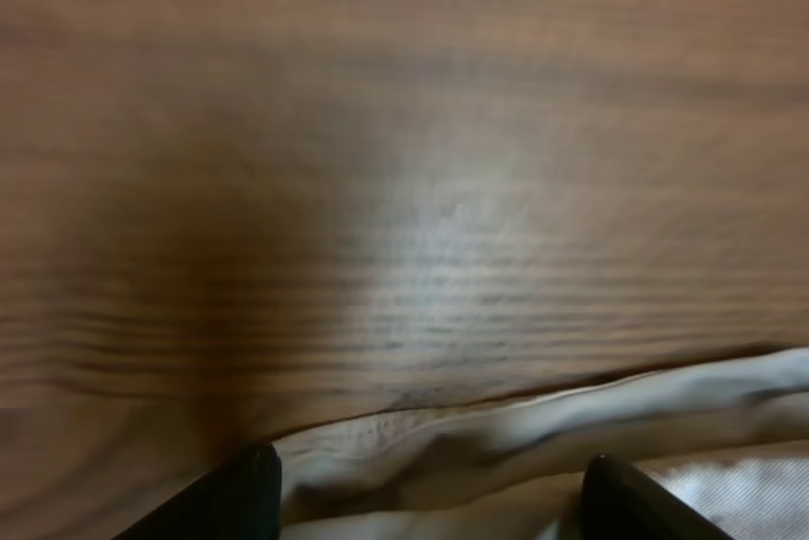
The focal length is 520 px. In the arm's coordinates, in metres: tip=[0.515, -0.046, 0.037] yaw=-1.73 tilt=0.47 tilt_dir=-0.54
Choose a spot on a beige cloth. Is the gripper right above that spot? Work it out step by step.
Beige cloth: pixel (429, 491)
Where the gripper would land: (402, 411)
Gap right in the image ~ 0.007 m
Gap up in the image ~ -0.021 m
Image right, in the arm's axes = (cos(yaw), sin(yaw)) = (cos(-1.73), sin(-1.73)) = (-0.159, -0.987)
Image up, in the arm's axes = (-sin(yaw), cos(yaw)) = (0.987, -0.159)
Move = gap right * image right + gap up * image up = 0.007 * (-0.159, -0.987) + (-0.021) * (0.987, -0.159) = (-0.022, -0.004) m
Target = tip + move = (0.515, -0.046) + (-0.022, -0.004) = (0.493, -0.050) m
Length of the move = sqrt((-0.022)**2 + (-0.004)**2) = 0.022 m
Lined up (within 0.02 m)? 0.022 >= 0.02, so no
